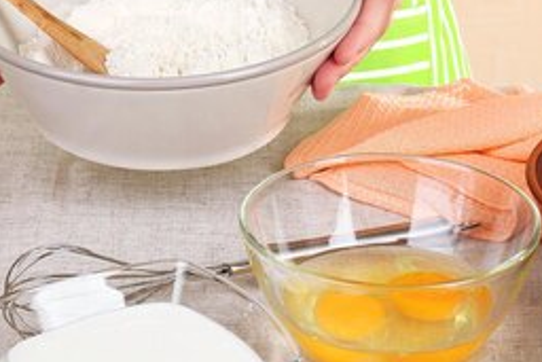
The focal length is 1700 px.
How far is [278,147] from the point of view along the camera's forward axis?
137cm

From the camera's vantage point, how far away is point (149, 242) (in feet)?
4.01

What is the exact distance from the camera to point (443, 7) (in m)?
1.78

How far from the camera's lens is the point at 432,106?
1.40 metres

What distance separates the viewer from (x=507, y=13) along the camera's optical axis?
2.90 metres

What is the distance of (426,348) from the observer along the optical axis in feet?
3.43

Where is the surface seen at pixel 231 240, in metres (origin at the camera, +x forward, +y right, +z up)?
(1.23, -0.03, -0.04)

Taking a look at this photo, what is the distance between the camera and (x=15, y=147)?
136cm

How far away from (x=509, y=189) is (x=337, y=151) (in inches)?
8.8

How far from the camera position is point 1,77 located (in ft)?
4.41

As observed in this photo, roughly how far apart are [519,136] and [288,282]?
335 mm

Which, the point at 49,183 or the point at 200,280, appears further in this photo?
the point at 49,183

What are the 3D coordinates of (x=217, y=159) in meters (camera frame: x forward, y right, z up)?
(1.26, -0.04, 0.02)

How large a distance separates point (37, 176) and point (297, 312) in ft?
1.08

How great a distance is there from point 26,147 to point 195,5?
0.18 m

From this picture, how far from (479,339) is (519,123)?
305 millimetres

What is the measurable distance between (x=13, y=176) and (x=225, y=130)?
19cm

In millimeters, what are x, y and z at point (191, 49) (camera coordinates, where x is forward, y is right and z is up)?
(1311, -61, 102)

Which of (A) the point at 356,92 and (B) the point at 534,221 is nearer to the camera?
(B) the point at 534,221

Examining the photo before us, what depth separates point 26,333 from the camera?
3.46 feet
